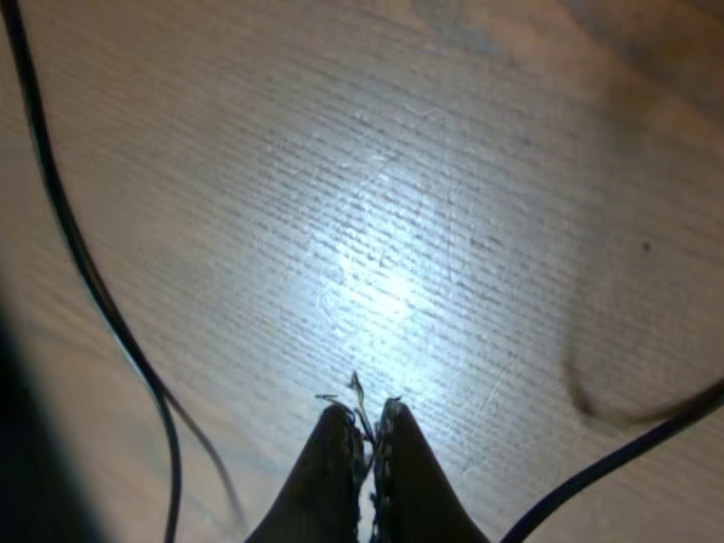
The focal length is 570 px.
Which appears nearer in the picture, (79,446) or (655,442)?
(655,442)

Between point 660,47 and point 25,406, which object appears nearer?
point 660,47

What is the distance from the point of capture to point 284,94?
17.8 cm

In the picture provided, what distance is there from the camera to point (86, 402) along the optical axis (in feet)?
0.908

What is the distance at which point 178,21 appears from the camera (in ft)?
0.589

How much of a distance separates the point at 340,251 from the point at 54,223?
5.10 inches

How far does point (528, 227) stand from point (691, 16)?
0.067 m

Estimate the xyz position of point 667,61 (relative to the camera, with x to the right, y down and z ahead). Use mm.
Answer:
(77, -53, 140)

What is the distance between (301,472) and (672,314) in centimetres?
13.6

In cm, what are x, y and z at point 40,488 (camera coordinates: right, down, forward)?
(-18.2, 12.3, 32.0)

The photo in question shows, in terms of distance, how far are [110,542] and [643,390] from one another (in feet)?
0.966

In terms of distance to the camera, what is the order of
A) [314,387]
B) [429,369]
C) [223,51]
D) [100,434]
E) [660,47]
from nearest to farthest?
[660,47] → [223,51] → [429,369] → [314,387] → [100,434]

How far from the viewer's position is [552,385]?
0.616 feet

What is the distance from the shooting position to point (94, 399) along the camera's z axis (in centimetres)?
27.3

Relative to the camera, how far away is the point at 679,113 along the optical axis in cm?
14.4

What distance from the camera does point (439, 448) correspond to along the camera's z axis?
21.4cm

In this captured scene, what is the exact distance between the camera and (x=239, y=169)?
195 millimetres

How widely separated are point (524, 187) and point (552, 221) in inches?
0.52

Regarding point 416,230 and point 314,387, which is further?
point 314,387

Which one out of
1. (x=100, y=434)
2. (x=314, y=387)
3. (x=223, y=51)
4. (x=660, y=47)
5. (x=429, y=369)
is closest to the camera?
(x=660, y=47)

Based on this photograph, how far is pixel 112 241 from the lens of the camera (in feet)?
0.748

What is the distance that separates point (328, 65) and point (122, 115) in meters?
0.083

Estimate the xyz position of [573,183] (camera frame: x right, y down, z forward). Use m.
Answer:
(0.060, -0.025, 0.160)
